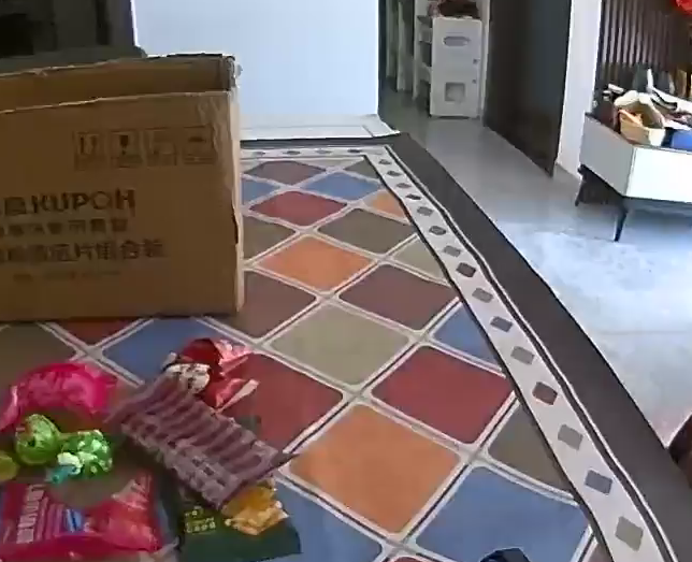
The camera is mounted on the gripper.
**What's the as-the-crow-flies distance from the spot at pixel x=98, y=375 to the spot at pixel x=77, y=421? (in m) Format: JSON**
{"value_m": 0.042}

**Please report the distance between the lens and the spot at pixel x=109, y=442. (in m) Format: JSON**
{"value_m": 0.302}

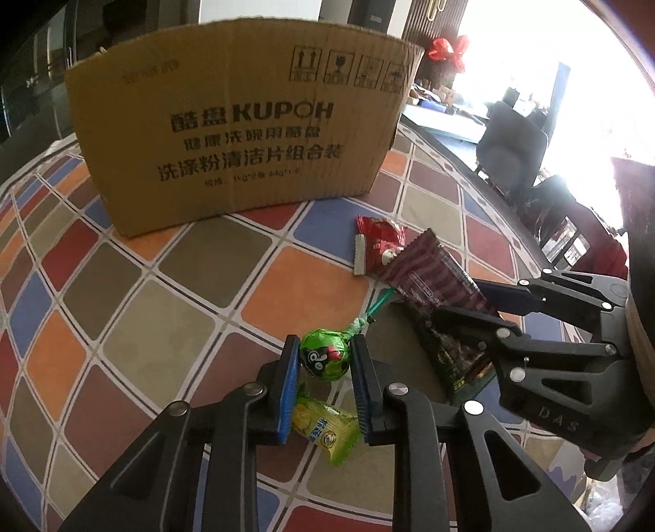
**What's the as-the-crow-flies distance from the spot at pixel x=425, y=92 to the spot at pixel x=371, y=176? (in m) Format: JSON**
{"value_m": 2.411}

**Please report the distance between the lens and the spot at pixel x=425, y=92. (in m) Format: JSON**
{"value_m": 1.727}

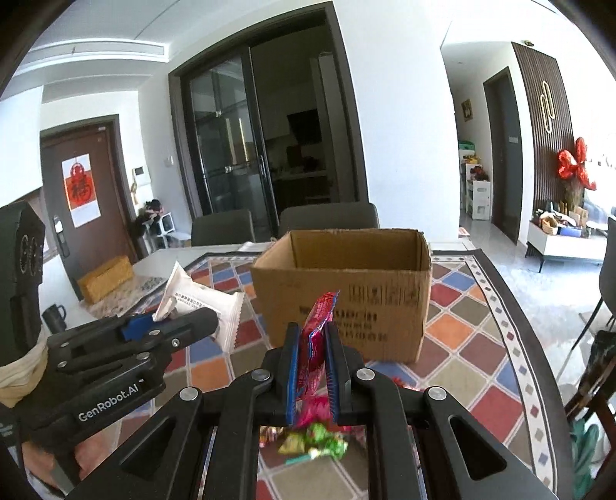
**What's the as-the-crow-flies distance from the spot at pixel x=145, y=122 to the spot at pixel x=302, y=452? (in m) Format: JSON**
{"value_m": 2.744}

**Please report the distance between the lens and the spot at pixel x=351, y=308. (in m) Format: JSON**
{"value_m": 0.279}

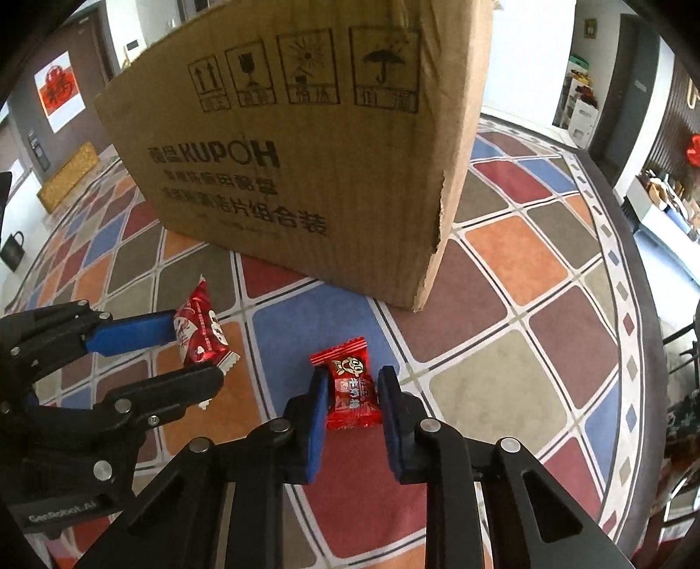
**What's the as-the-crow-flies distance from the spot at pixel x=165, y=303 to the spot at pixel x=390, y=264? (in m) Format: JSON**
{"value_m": 0.160}

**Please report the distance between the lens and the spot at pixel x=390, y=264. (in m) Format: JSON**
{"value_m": 0.114}

